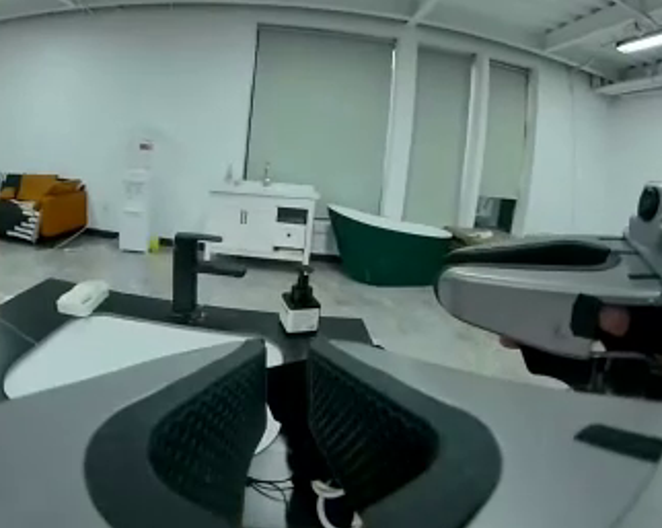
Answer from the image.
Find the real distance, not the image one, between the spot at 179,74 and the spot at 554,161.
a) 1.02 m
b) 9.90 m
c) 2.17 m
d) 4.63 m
d) 4.63 m
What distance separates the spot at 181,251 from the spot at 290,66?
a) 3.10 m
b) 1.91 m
a) 3.10 m
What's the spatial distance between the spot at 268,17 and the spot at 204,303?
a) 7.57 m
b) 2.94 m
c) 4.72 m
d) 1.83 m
b) 2.94 m
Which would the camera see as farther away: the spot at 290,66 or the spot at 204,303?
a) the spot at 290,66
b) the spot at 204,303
a) the spot at 290,66
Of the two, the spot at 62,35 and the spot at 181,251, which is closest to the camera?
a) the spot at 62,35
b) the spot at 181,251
b) the spot at 181,251
